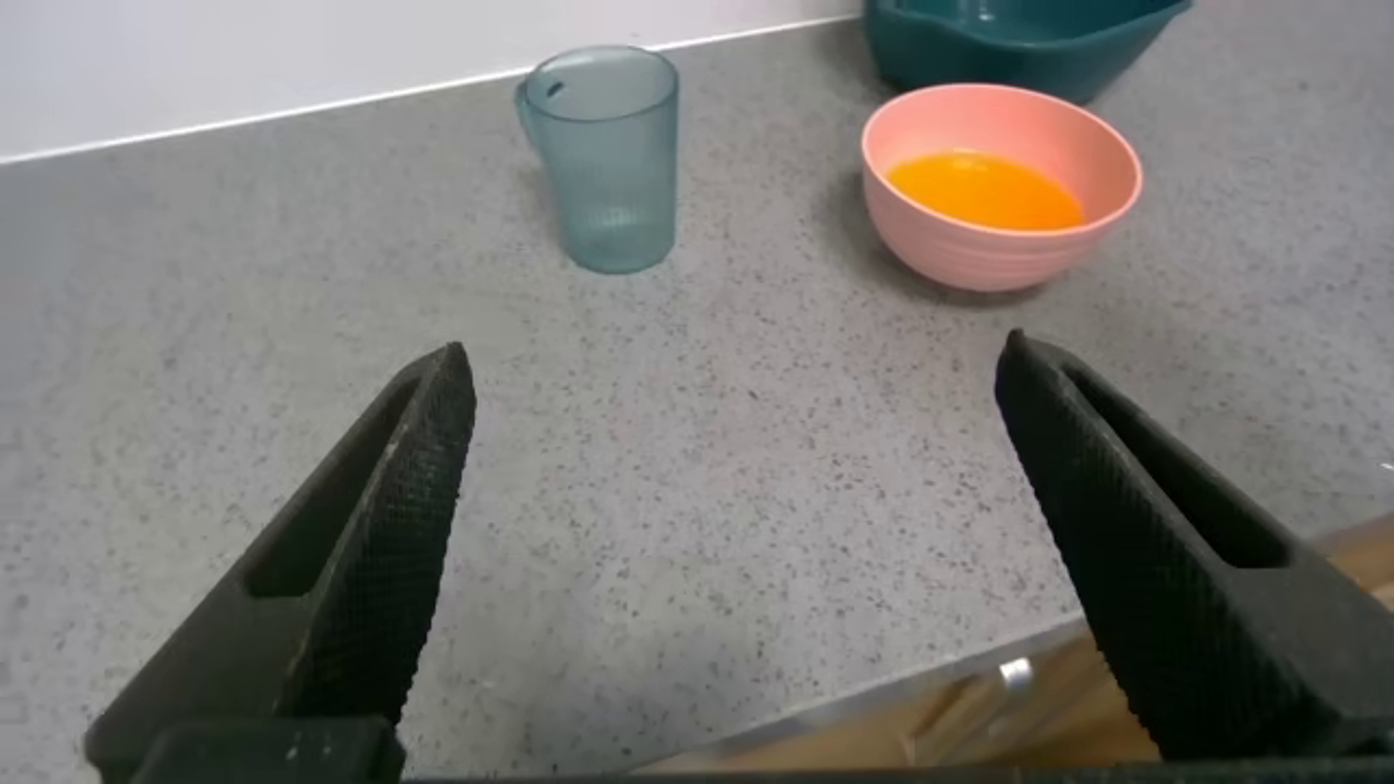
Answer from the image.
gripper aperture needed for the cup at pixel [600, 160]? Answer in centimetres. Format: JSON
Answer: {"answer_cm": 7.4}
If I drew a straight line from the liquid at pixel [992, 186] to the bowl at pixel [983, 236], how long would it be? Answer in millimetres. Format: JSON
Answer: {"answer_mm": 117}
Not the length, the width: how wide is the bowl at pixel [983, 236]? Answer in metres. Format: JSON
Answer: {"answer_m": 0.142}
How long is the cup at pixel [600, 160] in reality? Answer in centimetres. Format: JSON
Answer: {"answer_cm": 13.0}
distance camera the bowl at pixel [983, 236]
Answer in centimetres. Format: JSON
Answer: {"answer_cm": 34.5}
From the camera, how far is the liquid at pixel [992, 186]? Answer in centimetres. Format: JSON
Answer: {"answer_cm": 44.0}
